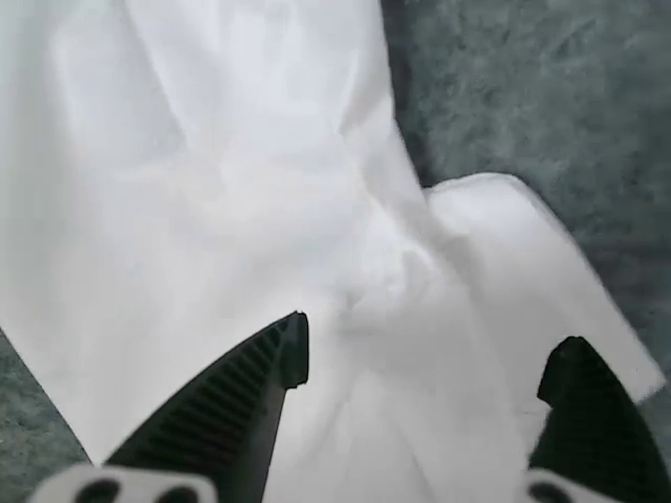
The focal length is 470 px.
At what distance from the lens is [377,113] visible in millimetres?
131

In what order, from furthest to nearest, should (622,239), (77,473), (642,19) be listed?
1. (622,239)
2. (642,19)
3. (77,473)

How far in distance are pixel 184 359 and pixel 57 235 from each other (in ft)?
0.19

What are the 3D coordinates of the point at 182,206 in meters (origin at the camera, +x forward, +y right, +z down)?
(0.145, -0.050, -0.014)

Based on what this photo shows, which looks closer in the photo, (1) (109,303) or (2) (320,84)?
(2) (320,84)

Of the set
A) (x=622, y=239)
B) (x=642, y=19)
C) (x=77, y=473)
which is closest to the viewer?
(x=77, y=473)

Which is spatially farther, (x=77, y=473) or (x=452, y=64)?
(x=452, y=64)

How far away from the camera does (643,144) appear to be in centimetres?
13.6

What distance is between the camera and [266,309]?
0.15 m

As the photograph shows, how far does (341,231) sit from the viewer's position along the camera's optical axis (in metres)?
0.15

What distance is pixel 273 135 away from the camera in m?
0.14

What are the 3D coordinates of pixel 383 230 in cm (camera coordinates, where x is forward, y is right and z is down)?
(14.5, 1.2, -0.7)

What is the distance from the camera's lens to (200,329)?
16.2cm

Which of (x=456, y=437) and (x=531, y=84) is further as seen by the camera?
(x=456, y=437)

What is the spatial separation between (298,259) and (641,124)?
0.351 ft

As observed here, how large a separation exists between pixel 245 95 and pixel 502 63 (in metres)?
0.07

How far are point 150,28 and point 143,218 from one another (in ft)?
0.18

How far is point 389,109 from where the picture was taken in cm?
13.0

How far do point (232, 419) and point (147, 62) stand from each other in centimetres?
9.7

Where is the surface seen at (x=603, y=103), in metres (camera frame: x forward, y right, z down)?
(0.132, 0.071, -0.041)

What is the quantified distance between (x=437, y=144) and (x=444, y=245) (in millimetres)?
31

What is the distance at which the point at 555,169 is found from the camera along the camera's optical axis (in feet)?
0.46

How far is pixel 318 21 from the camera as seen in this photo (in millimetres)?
122
